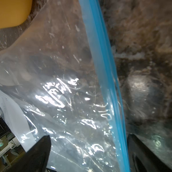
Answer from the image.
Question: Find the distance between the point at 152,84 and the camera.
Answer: Around 7.0 cm.

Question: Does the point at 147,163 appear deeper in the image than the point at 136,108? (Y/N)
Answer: N.

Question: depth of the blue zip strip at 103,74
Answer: Around 9.2 cm.

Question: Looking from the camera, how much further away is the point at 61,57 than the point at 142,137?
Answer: Around 2.2 cm.

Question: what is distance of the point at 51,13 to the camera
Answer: Around 9.8 cm.

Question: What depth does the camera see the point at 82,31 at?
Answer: Around 8.6 cm.

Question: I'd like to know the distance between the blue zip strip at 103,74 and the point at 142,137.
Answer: Around 7.2 cm.

